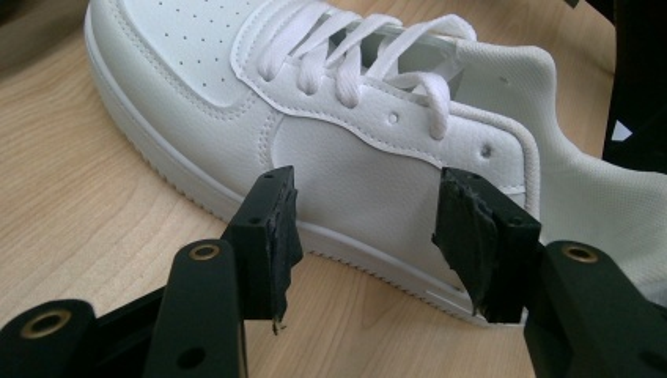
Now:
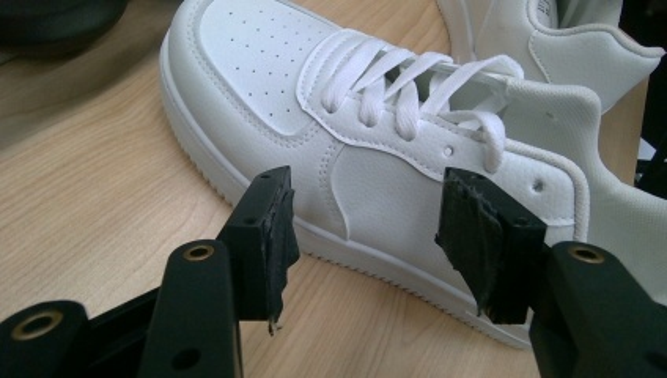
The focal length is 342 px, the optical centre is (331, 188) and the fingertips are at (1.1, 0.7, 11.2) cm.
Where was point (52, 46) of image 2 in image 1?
out of view
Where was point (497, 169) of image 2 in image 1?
[444, 135]
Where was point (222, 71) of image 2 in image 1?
[149, 38]
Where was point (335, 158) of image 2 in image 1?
[275, 130]
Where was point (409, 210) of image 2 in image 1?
[358, 185]
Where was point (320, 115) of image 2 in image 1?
[256, 84]
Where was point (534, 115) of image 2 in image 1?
[488, 81]
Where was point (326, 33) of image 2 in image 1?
out of view
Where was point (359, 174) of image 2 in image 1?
[301, 146]
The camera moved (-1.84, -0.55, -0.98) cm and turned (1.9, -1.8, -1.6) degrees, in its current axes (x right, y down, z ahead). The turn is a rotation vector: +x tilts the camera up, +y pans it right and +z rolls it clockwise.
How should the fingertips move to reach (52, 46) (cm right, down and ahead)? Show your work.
Same point in image 1: out of view, so can't triangulate
Estimated depth ~ 15.2 cm
Right of the camera ~ -12.6 cm
Down from the camera ~ -6.4 cm
From the fingertips = (right, down, depth) - fingertips = (-12.6, -6.4, 15.2) - (1.1, 0.7, 11.2) = (-13.7, -7.1, 4.0) cm
Between the fingers? no
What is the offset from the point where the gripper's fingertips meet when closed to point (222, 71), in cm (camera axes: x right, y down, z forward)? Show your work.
Same point in image 1: (149, 38)
Lens distortion: small
Corrected for the turn = (149, 38) rotated by (-1.9, 1.8, 1.6) degrees = (169, 49)
Disparity in x = 169 - 222 = -53 px
Pixels from centre = 169 - 331 = -162 px
Depth = (focal length * move right - pixels from centre * move ahead) / disparity = (342 * (-1.84) - (-162) * (-0.98)) / (-53) = (-629.28 - 158.76) / (-53) = -788.04 / (-53) = 14.9 cm
Right of the camera = (x - centre x) * depth / focal length = (222 - 331) * 14.9 / 342 = -4.7 cm
Down from the camera = (y - centre y) * depth / focal length = (71 - 188) * 14.9 / 342 = -5.1 cm
From the fingertips = (right, down, depth) - fingertips = (-4.7, -5.1, 14.9) - (1.1, 0.7, 11.2) = (-5.8, -5.8, 3.7) cm
Between the fingers? no
